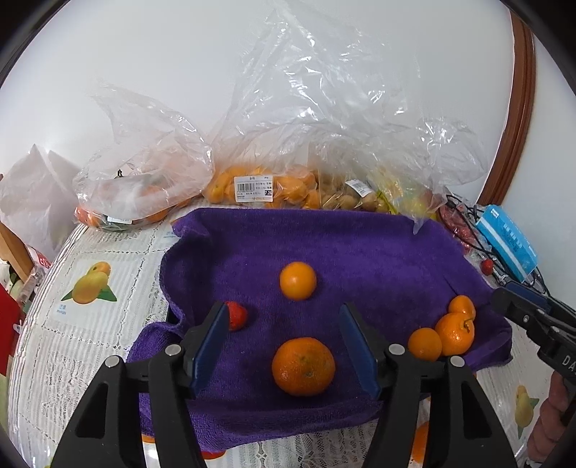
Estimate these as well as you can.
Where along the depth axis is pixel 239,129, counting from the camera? 16.4 centimeters
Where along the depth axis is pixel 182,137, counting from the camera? 16.8 centimeters
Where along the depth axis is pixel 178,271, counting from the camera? 16.3 centimeters
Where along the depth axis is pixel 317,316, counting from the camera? 18.7 centimeters
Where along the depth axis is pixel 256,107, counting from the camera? 14.9 centimeters
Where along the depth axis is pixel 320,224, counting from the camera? 25.9 centimeters
